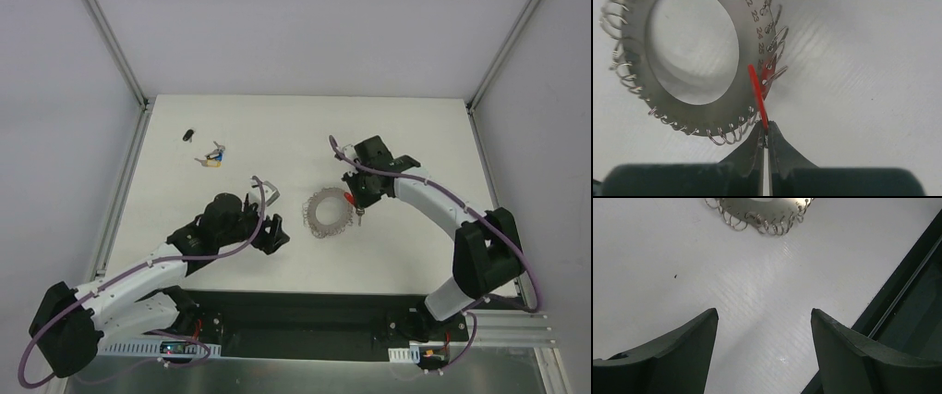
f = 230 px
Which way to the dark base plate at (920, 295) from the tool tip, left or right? Right
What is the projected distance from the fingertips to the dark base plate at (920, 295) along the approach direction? About 0.116m
